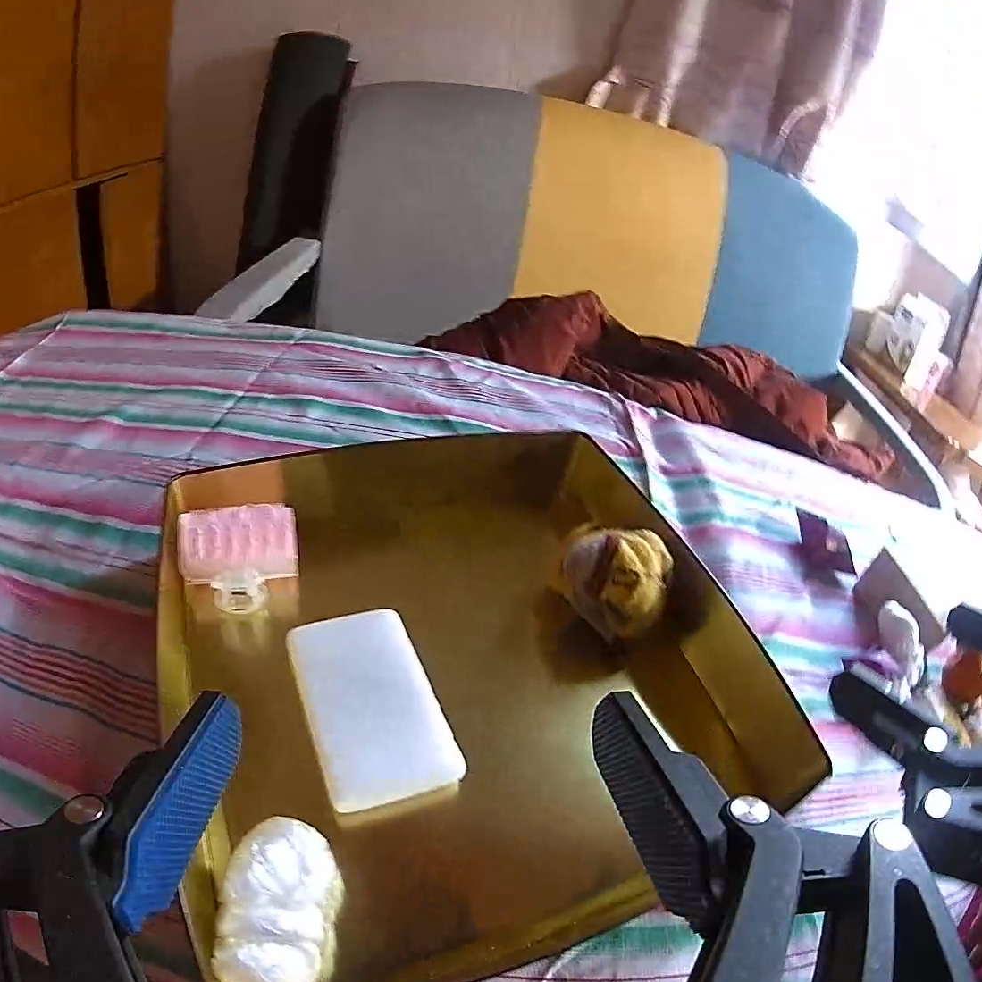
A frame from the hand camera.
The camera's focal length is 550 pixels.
Q1. A scan reads the image's pixels row by row starting from the top. Which does it reach first, the pink hair roller at pixel (239, 537) or the white fluffy wad at pixel (278, 914)?
A1. the pink hair roller

Q2. Which side of the pink hair roller at pixel (239, 537) would you tap to send it away from the middle of the picture, left or right?
A2. right

Q3. In a depth map from this camera where larger values mean farther, would the pink hair roller at pixel (239, 537) have a larger value than the white fluffy wad at pixel (278, 914)?
A3. yes

Q4. If a torch held at the camera lights two identical objects, which ends up lit more weakly, the white fluffy wad at pixel (278, 914) or the pink hair roller at pixel (239, 537)?
A4. the pink hair roller

